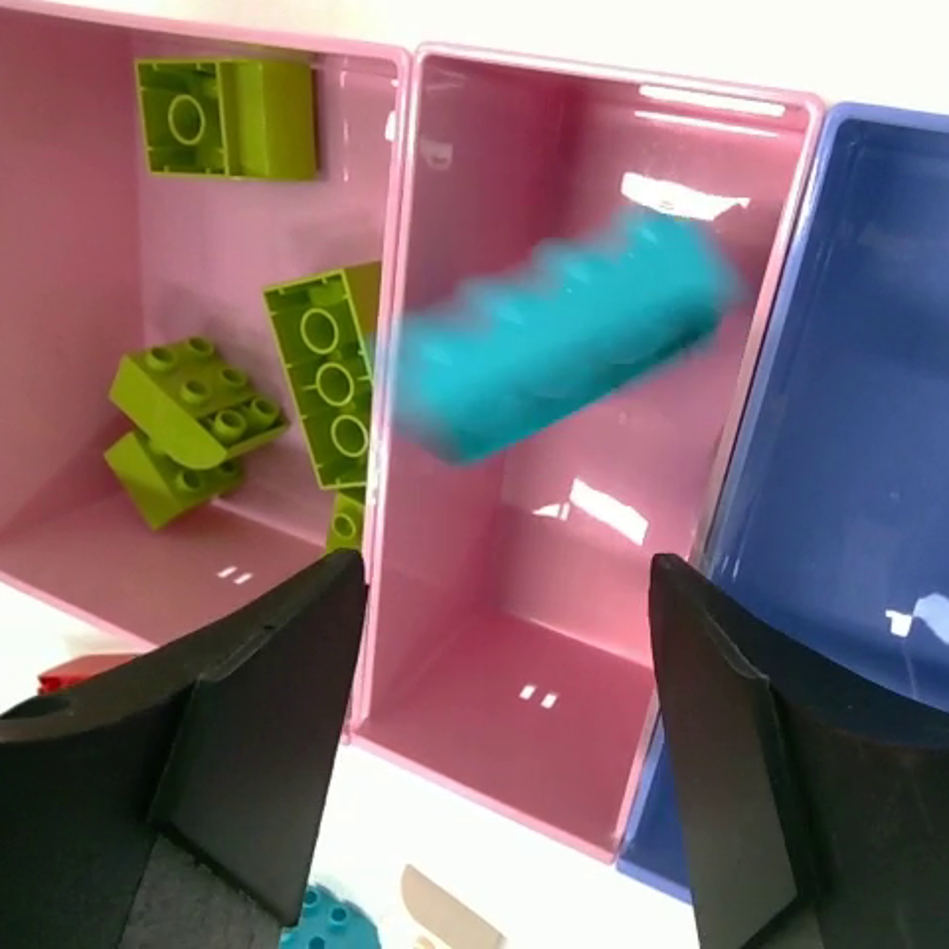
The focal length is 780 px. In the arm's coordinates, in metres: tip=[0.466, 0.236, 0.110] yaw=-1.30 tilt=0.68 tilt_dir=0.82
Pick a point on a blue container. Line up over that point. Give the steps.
Blue container: at (936, 503)
Where the gripper would land: (632, 454)
Offset right in the image ≈ 0.080 m
Offset up in the image ≈ -0.004 m
Image right, in the arm's axes = (cos(yaw), sin(yaw)) = (cos(-1.30), sin(-1.30)) = (0.267, -0.964)
Image up, in the arm's axes = (-sin(yaw), cos(yaw)) = (0.964, 0.267)
Move = offset right · image right + offset up · image up = 0.080 · (0.267, -0.964) + (-0.004) · (0.964, 0.267) = (0.018, -0.078) m
Goal = tip + move = (0.466, 0.236) + (0.018, -0.078) = (0.484, 0.158) m
Length of the move = √(0.018² + (-0.078)²) = 0.080 m
Already lined up (within 0.02 m)? 0.080 ≥ 0.02, so no
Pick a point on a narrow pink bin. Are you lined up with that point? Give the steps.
Narrow pink bin: at (505, 683)
Where the gripper would land: (632, 454)
Offset right in the image ≈ -0.027 m
Offset up in the image ≈ -0.065 m
Image right, in the arm's axes = (cos(yaw), sin(yaw)) = (cos(-1.30), sin(-1.30)) = (0.267, -0.964)
Image up, in the arm's axes = (-sin(yaw), cos(yaw)) = (0.964, 0.267)
Move = offset right · image right + offset up · image up = -0.027 · (0.267, -0.964) + (-0.065) · (0.964, 0.267) = (-0.070, 0.009) m
Goal = tip + move = (0.466, 0.236) + (-0.070, 0.009) = (0.396, 0.245) m
Length of the move = √((-0.070)² + 0.009²) = 0.071 m
Lined up (within 0.02 m)? 0.071 ≥ 0.02, so no
